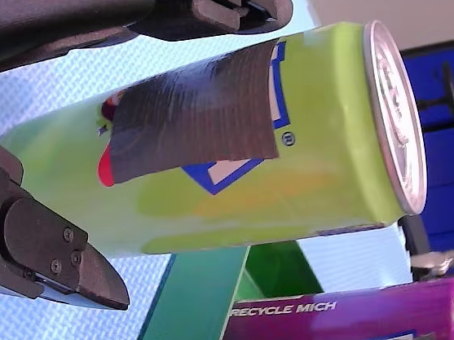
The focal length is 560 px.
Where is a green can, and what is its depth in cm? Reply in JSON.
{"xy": [286, 139], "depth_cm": 13.1}
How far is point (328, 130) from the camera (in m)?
0.126
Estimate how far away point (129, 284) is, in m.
0.250
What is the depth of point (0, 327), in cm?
18.6
